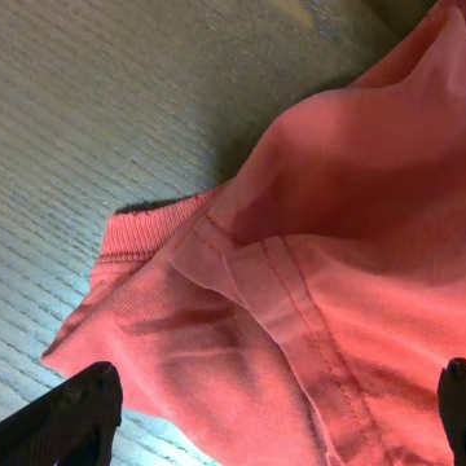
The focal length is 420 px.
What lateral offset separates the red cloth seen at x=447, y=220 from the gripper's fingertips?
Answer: 2.2 inches to the right.
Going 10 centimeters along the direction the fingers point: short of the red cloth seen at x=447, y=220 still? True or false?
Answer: False.
